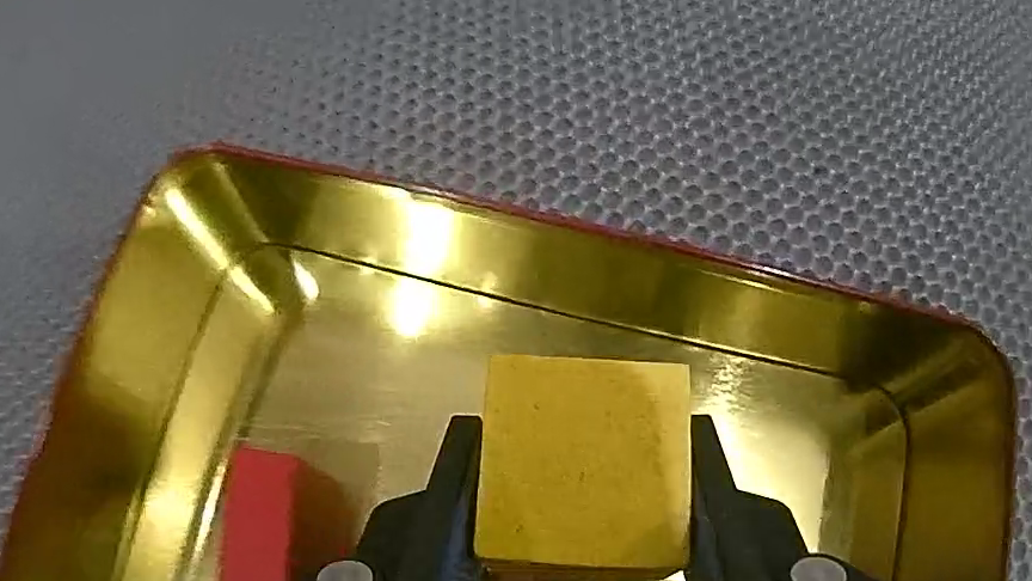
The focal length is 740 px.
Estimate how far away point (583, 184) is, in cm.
19.4
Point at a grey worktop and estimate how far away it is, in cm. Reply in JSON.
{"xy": [589, 34], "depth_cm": 21.7}
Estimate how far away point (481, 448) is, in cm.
11.1
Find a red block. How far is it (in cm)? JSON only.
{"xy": [272, 520], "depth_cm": 13.5}
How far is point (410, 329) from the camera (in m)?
0.169
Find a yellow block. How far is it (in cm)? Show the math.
Pixel: (585, 476)
Opposite edges: (480, 462), (691, 474)
Apparent size = sqrt((691 - 480)^2 + (474 - 462)^2) = 211 px
True size ≈ 3.1 cm
Distance = focal length * true size / apparent size = 740 * 3.1 / 211 = 10.9 cm
